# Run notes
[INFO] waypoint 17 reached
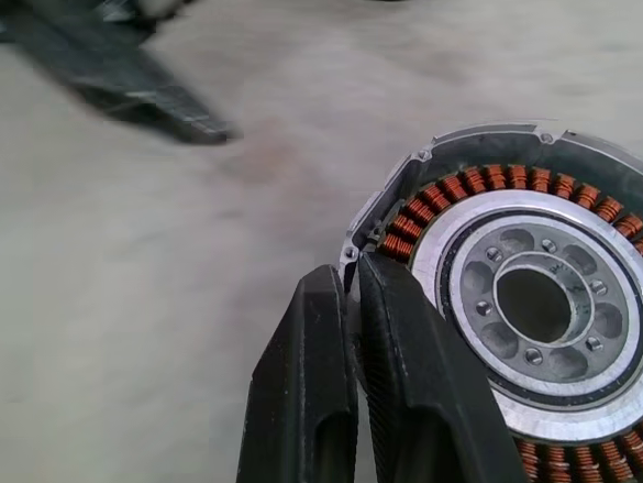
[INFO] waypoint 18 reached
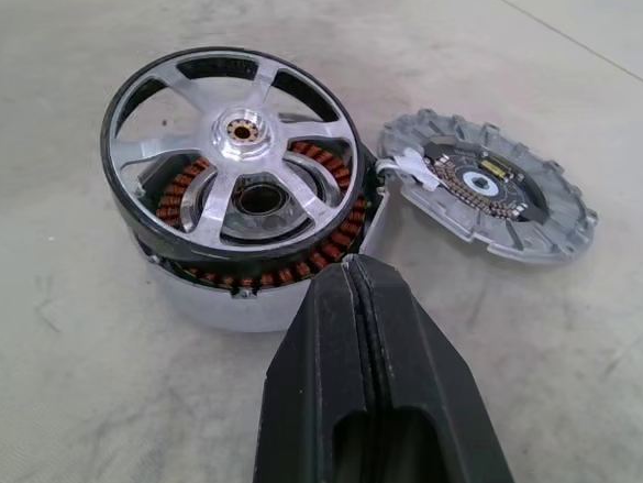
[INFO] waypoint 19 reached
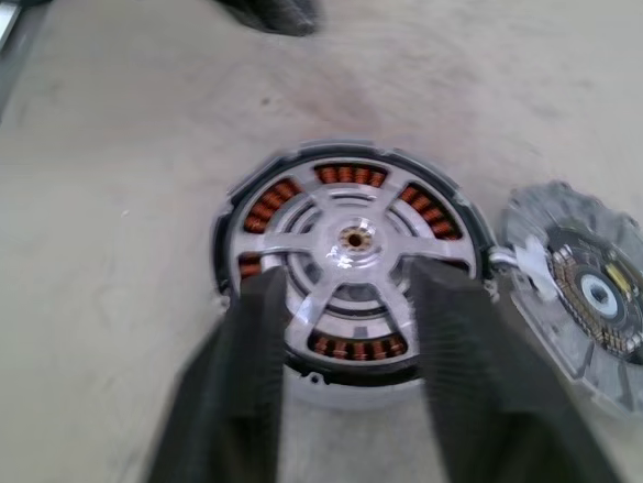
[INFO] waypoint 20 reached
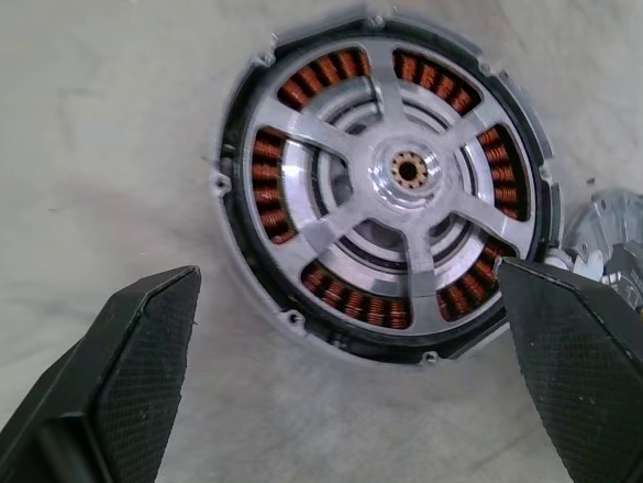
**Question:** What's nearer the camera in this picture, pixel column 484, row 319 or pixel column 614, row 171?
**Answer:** pixel column 484, row 319

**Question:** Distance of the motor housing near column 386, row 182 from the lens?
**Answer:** 0.107 metres

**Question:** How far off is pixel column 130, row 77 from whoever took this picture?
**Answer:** 0.115 metres

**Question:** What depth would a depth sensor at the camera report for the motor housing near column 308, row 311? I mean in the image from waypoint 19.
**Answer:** 0.121 metres

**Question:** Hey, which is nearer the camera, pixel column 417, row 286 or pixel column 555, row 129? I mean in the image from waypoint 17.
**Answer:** pixel column 417, row 286

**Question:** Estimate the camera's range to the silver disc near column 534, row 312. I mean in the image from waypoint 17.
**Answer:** 0.099 metres

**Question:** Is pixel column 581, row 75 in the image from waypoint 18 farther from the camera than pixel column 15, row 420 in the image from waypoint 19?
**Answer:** yes

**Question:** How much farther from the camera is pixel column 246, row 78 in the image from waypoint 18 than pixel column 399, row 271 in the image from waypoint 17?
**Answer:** 0.059 metres

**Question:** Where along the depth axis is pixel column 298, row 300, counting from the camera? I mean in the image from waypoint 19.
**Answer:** 0.124 metres

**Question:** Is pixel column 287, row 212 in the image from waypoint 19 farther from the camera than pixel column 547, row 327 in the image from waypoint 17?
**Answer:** yes

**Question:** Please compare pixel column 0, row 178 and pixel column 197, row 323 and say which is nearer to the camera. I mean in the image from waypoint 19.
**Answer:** pixel column 197, row 323

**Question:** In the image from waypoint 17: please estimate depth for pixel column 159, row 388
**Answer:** 0.111 metres

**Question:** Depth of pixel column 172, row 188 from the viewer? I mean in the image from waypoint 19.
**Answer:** 0.165 metres

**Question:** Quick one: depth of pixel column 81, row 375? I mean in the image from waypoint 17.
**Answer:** 0.114 metres

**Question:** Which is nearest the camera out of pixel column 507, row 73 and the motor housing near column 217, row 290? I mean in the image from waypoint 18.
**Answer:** the motor housing near column 217, row 290

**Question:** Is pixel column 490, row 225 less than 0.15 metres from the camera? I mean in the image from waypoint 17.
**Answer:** yes

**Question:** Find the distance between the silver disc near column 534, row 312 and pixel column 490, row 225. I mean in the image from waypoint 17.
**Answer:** 0.022 metres

